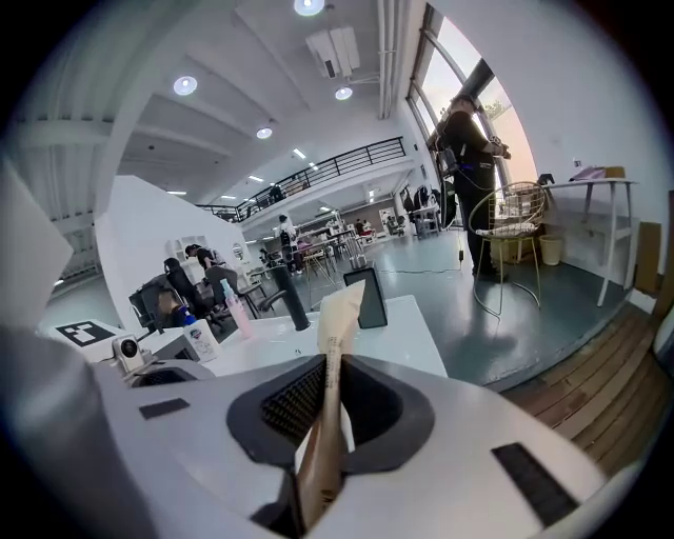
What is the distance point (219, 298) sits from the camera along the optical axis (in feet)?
5.35

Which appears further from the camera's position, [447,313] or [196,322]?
[447,313]

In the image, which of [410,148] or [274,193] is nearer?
[410,148]

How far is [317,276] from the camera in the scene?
3211 millimetres

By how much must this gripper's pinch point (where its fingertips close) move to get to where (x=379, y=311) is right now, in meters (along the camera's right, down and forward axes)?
(0.091, 0.013, 0.195)

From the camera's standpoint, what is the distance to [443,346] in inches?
28.86

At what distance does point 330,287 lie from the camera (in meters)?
2.23

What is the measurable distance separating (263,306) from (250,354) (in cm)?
16.7

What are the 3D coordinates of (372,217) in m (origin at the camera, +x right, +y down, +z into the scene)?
(1.656, -2.794, 7.050)

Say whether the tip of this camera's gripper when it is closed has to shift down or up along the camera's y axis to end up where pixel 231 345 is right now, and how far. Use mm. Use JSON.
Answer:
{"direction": "down", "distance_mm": 160}

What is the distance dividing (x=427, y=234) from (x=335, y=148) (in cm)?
481.7

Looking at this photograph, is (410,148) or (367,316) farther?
(410,148)

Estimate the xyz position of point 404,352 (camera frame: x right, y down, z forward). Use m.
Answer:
(0.111, 0.121, 0.233)

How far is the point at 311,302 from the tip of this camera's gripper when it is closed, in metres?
1.88

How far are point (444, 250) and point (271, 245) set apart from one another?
668.1cm

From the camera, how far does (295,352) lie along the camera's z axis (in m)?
0.34

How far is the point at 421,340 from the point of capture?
9.54 inches

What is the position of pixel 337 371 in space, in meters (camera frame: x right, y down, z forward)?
(0.001, 0.062, 0.097)

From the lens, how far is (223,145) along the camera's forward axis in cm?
441.7

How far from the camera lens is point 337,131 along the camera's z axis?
487.2cm

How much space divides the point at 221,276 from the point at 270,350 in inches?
60.80

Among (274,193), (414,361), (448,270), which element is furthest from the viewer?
(274,193)

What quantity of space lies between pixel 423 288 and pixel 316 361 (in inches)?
60.89

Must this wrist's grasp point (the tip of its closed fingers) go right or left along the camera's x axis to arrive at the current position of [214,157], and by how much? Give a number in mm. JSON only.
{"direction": "left", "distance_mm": 5040}

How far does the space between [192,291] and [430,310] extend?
257.5 cm

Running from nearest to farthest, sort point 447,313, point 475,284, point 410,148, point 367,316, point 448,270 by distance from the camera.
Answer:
point 367,316 < point 447,313 < point 475,284 < point 448,270 < point 410,148

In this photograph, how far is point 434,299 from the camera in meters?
1.17
